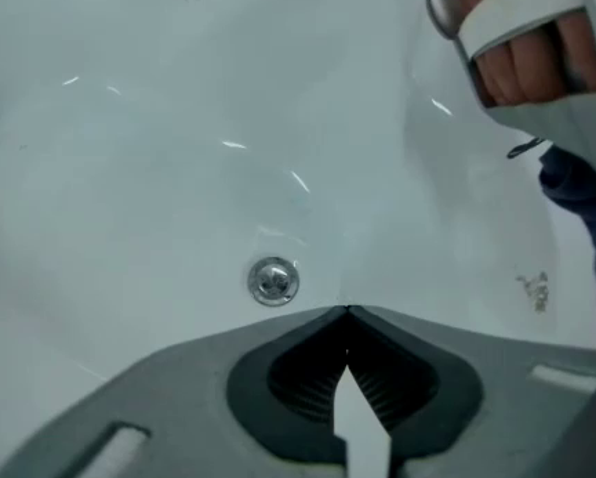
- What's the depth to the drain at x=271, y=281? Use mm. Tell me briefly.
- About 306 millimetres.
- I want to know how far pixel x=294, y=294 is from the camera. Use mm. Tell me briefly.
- 306 millimetres from the camera.
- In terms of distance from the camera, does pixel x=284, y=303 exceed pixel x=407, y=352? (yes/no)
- Yes.
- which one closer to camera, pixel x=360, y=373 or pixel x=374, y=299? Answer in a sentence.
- Pretty sure it's pixel x=360, y=373.
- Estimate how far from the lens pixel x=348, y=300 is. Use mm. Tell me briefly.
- Maybe 302 millimetres.
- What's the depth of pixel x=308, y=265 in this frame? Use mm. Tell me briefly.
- About 313 millimetres.
